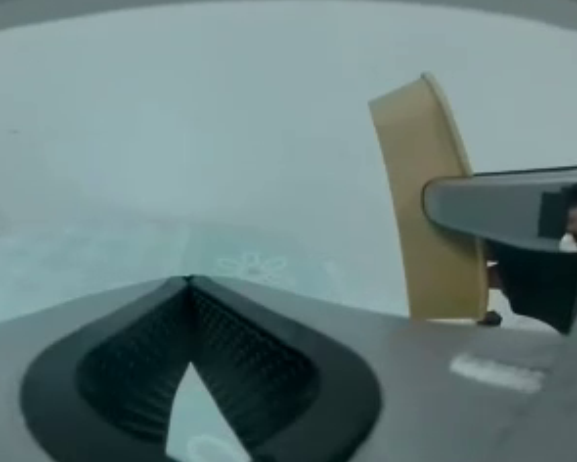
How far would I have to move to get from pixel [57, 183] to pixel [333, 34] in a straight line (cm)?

Roughly 88.7 cm.

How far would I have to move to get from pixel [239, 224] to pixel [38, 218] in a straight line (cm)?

Roughly 67.1 cm.

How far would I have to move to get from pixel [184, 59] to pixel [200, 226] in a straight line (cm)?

Roughly 44.7 cm.

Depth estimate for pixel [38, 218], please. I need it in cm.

Pixel [38, 218] sits about 74.7 cm away.

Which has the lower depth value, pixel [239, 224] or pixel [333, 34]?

Pixel [333, 34] sits closer.

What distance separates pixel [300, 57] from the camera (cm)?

About 63.6 cm.

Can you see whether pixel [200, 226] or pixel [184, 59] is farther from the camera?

That's pixel [200, 226].

